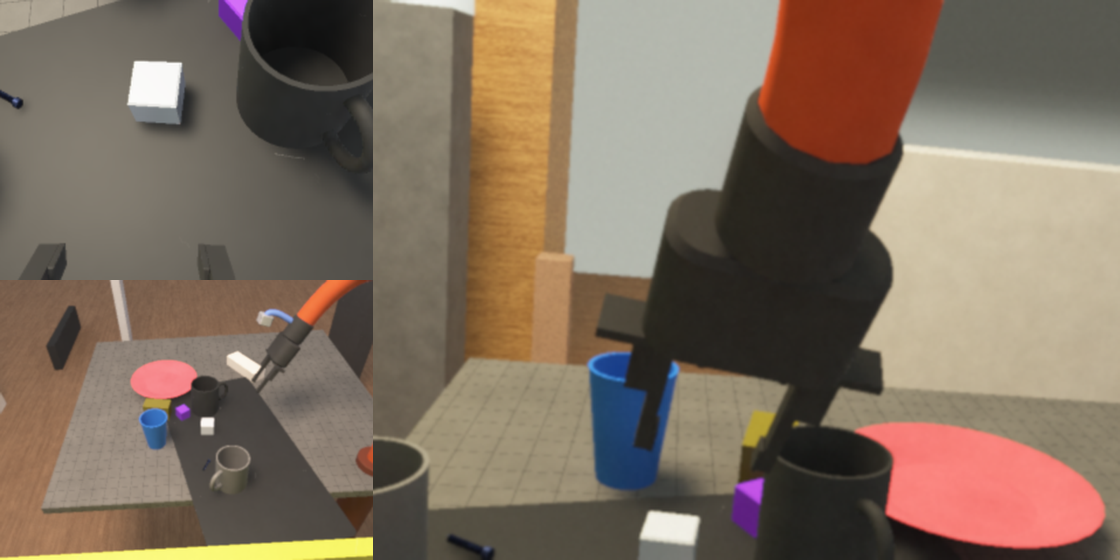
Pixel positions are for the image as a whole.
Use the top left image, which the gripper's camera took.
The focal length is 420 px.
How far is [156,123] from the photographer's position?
32.7cm

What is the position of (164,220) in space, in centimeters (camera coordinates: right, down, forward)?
(-1.6, 5.9, 30.2)

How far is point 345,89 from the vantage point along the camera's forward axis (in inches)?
8.71

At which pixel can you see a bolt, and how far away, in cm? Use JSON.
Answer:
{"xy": [4, 96], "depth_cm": 33.8}

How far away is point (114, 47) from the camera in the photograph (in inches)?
13.89

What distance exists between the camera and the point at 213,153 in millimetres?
316

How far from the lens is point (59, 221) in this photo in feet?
1.009

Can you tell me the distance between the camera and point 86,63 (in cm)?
35.0

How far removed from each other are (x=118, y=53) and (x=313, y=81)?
6.16 inches

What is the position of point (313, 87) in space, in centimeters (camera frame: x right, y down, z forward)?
(6.4, -2.6, 22.3)

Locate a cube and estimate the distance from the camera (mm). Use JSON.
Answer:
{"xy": [157, 92], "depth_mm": 297}

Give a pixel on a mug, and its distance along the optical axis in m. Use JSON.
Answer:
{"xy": [319, 45], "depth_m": 0.325}

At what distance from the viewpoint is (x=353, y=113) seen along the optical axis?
0.765 ft

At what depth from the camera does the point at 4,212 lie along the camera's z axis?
31.3 cm

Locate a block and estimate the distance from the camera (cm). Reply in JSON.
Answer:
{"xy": [235, 1], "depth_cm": 32.0}
